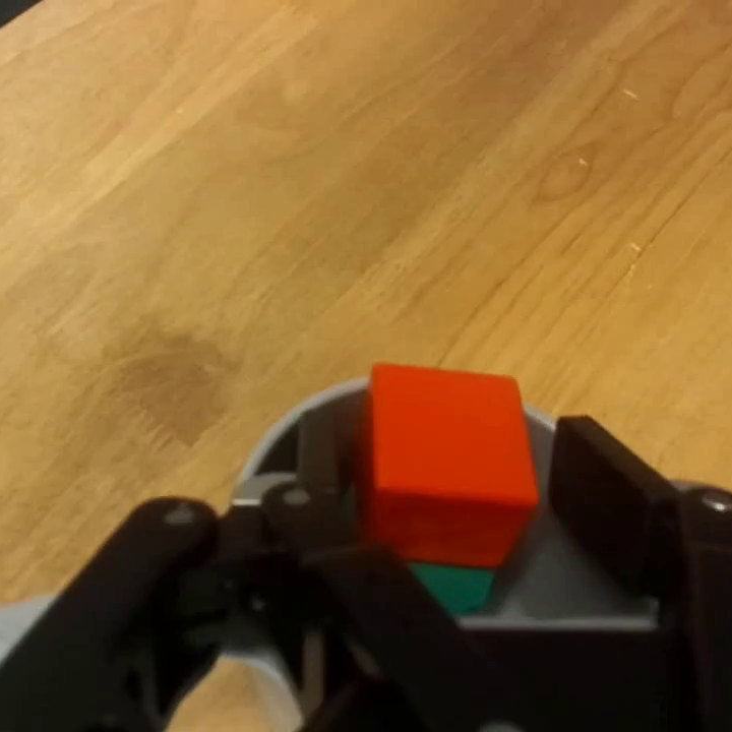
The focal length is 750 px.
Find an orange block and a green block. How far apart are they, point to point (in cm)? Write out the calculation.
Orange block: at (445, 481), depth: about 15.0 cm
Green block: at (454, 583), depth: about 16.2 cm
Gap across the image: about 2.4 cm
Depth gap = 16.2 - 15.0 = 1.2 cm
Straight-line distance = sqrt(gap across the image^2 + depth gap^2) = sqrt(2.4^2 + 1.2^2) = 2.7 cm
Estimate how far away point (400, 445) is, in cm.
15.6
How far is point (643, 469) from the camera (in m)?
0.14
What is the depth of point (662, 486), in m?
0.13
